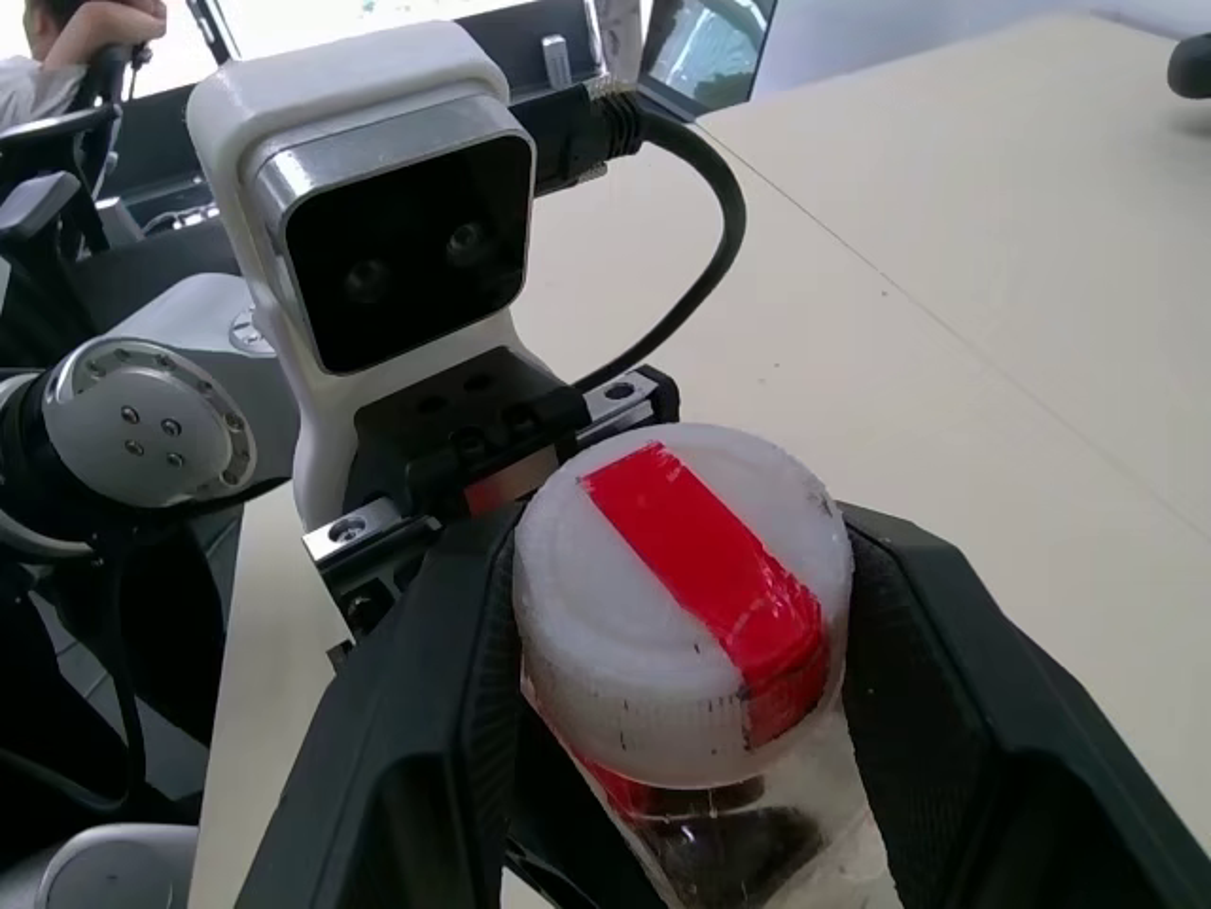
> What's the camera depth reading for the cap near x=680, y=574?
Around 8.0 cm.
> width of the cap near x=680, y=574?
Around 3.5 cm.
